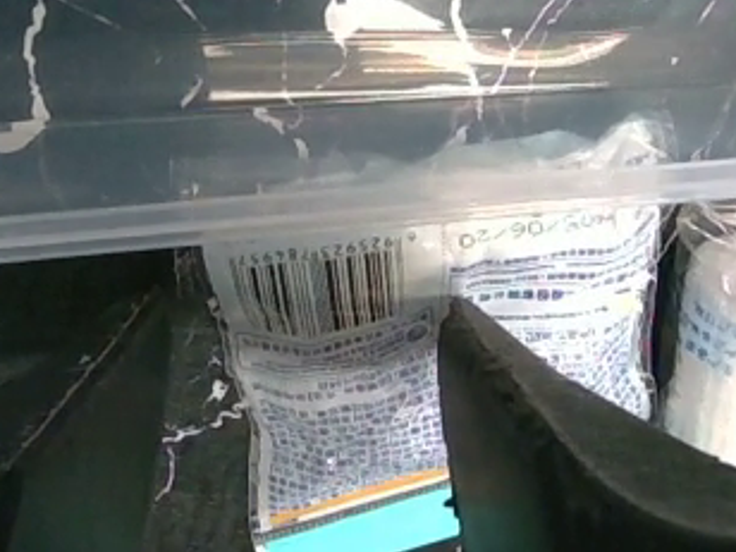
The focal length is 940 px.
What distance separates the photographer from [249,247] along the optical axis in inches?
5.19

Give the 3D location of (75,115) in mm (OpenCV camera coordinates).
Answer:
(-40, -22, 125)

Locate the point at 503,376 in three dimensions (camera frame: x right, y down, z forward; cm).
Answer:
(1.5, 1.1, 10.7)

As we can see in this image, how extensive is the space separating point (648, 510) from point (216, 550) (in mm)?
133

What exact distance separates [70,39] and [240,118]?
0.084ft

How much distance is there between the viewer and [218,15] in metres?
0.122

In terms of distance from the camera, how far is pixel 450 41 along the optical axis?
0.133m

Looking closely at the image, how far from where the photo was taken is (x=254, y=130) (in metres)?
0.132

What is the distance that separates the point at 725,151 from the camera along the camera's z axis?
0.140 m

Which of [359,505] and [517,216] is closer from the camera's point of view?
[517,216]

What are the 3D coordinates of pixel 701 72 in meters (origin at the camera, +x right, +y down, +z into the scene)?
(0.052, -0.032, 0.147)

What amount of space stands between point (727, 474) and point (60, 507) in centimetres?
5.9

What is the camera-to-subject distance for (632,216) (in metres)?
0.144

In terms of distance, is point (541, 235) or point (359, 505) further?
point (359, 505)

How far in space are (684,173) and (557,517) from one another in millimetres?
74

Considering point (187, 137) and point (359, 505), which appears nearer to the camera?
point (187, 137)

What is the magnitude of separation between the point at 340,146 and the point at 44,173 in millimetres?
43

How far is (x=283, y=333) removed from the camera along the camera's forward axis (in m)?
0.143

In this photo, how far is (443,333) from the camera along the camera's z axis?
0.140 metres

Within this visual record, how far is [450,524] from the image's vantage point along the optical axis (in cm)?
19.7

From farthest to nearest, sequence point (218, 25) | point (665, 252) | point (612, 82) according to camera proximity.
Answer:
point (665, 252)
point (612, 82)
point (218, 25)

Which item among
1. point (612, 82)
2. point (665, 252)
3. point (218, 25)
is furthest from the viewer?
point (665, 252)

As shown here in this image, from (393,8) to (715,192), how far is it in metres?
0.053
